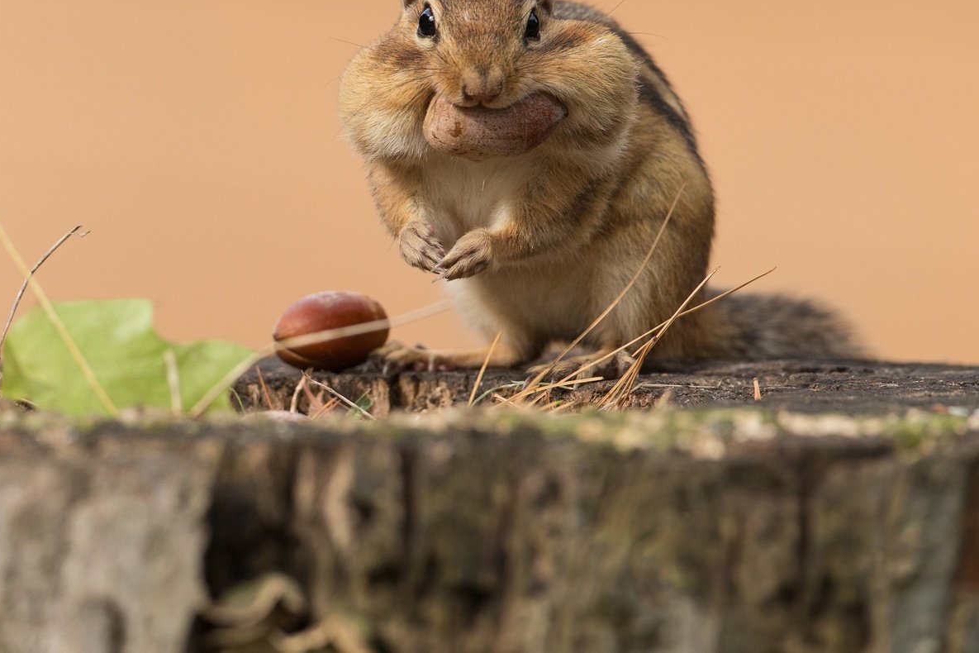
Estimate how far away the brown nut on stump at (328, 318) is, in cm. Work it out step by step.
Opposite edges: (273, 332), (388, 332)
True size ≈ 2.3 cm
Apparent size = 388 - 273 = 115 px
Focal length ≈ 20730 px
Depth = focal length * true size / apparent size = 20730 * 2.3 / 115 = 414.6 cm
